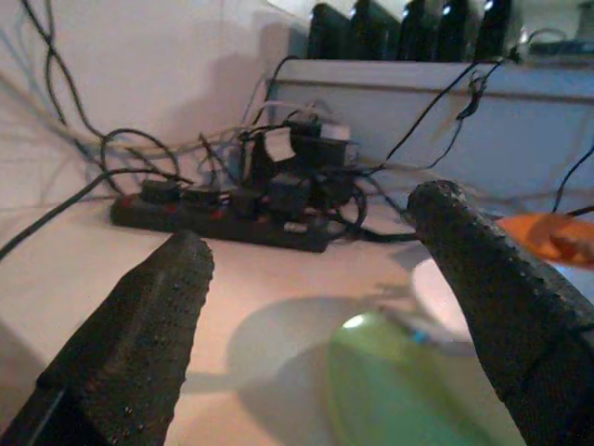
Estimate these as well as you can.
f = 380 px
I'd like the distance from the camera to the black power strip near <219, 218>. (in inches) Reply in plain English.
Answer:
Depth: 16.4 in.
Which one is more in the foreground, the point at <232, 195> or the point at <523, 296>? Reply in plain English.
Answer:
Going with the point at <523, 296>.
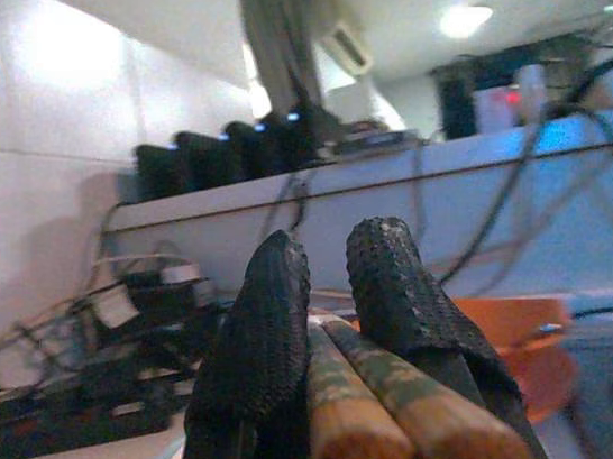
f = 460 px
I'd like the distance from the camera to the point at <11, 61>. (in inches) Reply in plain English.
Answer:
Depth: 26.0 in.
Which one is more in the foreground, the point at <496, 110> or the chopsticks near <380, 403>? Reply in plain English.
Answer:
Going with the chopsticks near <380, 403>.
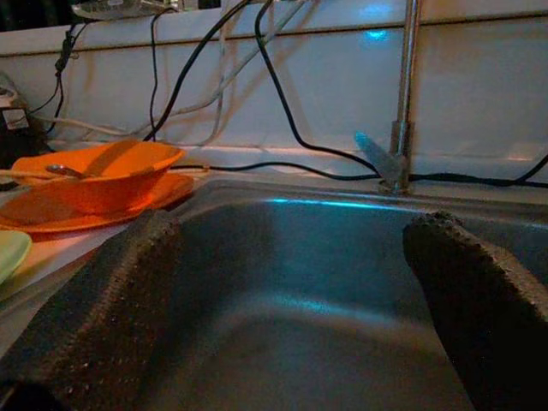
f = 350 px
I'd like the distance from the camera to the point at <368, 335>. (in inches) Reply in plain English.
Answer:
Depth: 16.7 in.
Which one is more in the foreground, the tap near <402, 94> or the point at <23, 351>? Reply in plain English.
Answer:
Going with the point at <23, 351>.
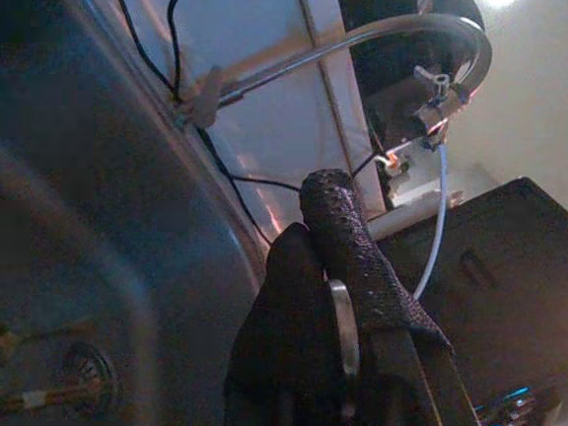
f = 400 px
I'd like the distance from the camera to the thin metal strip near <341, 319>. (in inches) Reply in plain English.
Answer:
Depth: 2.4 in.
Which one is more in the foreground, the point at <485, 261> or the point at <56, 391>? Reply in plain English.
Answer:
Going with the point at <56, 391>.
